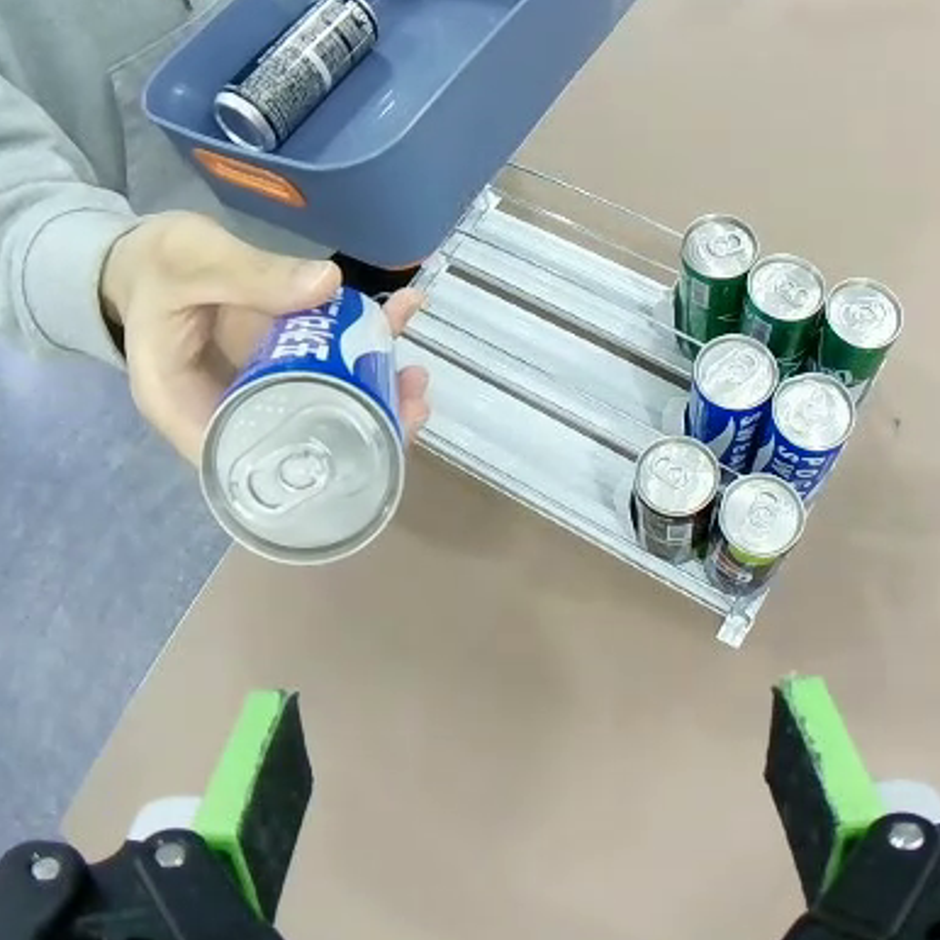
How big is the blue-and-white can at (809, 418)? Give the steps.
Real span ≈ 6.7 cm
Edge pixels: (782, 475), (829, 379)
Span in the image = √((829 − 782)² + (475 − 379)²) = 107 px
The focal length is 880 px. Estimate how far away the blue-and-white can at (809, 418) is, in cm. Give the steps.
Distance = focal length × real span / span in the image = 880 × 6.7 / 107 = 55.1 cm
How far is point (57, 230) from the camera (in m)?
0.378
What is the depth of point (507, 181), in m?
0.776
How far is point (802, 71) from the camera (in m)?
0.800
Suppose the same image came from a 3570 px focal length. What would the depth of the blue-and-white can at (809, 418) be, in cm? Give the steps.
Distance = focal length × real span / span in the image = 3570 × 6.7 / 107 = 223.5 cm
